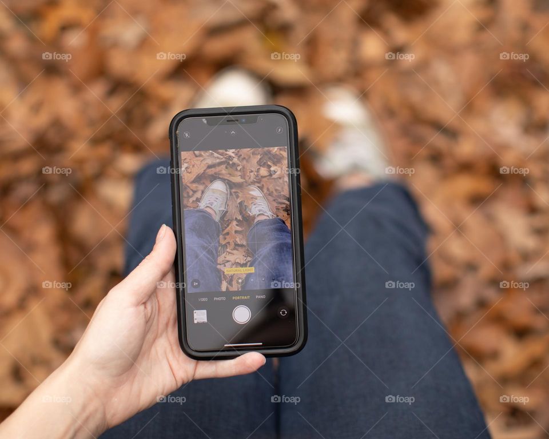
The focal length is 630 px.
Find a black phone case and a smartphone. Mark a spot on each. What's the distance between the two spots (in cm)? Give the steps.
Black phone case: pixel (294, 225), depth ≈ 38.7 cm
Smartphone: pixel (238, 232), depth ≈ 38.3 cm
Difference across the image ≈ 3.5 cm
Depth difference = 38.7 - 38.3 = 0.4 cm
Distance = √(difference across the image² + depth difference²) = √(3.5² + 0.4²) = 3.5 cm
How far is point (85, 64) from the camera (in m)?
0.56
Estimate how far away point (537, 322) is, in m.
0.54
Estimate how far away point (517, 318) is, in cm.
54.0
